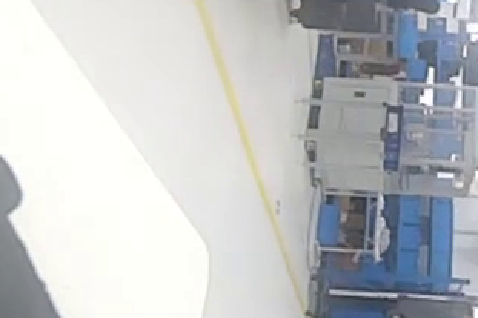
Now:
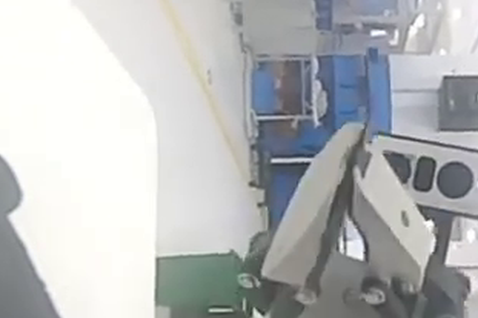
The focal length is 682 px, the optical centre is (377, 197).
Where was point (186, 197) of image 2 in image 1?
out of view
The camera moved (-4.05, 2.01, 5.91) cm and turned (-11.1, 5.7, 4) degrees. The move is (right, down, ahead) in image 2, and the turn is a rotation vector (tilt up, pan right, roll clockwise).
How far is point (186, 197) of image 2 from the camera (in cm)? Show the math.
In image 1: out of view, so can't triangulate
Depth by eye: about 376.3 cm
